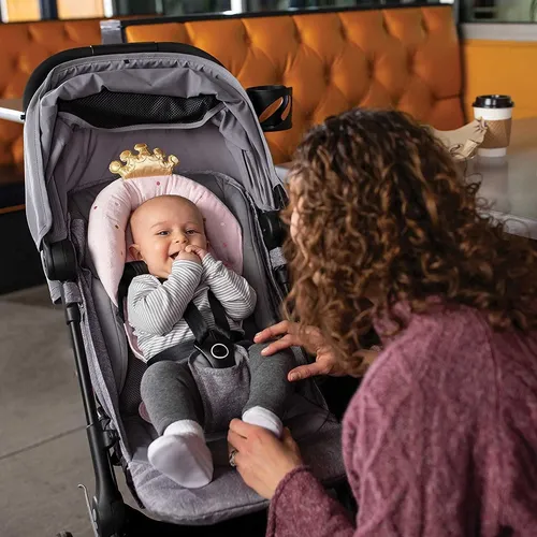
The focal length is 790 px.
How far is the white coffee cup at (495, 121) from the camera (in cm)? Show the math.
Opposite edges: (492, 94), (492, 157)
Physical span ≈ 16.7 cm
Apparent span = 157 − 94 = 63 px
Depth = focal length × physical span ÷ apparent span = 790 × 16.7 ÷ 63 = 209.4 cm
